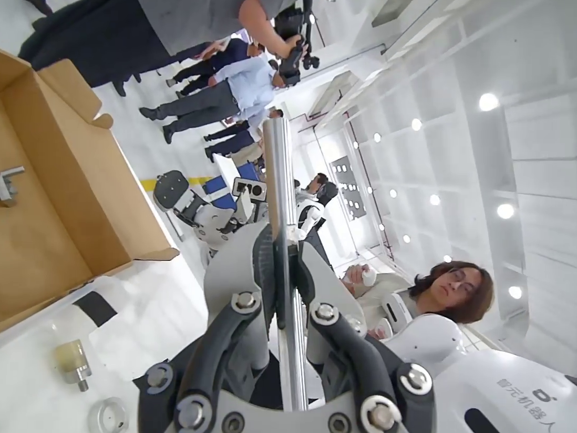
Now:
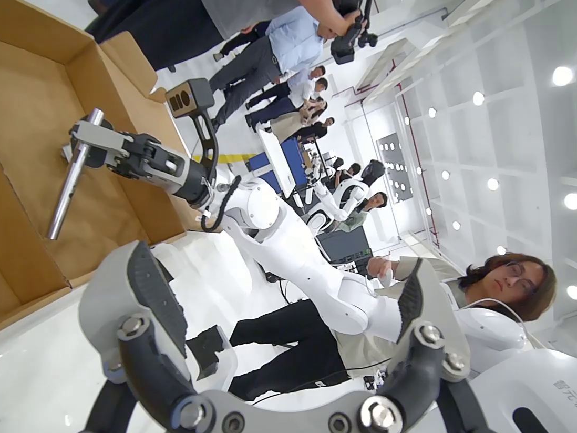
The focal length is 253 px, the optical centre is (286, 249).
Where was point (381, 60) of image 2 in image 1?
[329, 90]
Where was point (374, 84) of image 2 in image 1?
[324, 112]
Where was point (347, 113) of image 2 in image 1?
[300, 138]
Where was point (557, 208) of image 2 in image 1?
[492, 218]
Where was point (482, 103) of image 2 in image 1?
[420, 128]
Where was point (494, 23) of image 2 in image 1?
[426, 57]
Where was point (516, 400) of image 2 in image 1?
[466, 402]
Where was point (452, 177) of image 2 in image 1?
[399, 195]
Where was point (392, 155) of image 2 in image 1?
[345, 176]
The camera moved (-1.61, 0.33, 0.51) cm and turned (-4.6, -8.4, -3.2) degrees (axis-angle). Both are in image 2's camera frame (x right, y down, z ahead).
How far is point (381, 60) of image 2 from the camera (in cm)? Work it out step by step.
Same point in image 1: (329, 90)
Lens distortion: too large to triangulate
Estimated depth ≈ 550.5 cm
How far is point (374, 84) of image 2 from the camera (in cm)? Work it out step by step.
Same point in image 1: (324, 112)
Lens distortion: small
With the camera's turn undone = (324, 112) rotated by (4.6, 8.4, 3.2) degrees = (375, 82)
Shift in y = 82 - 84 = -2 px, too small to triangulate
Estimated depth ≈ 586.2 cm
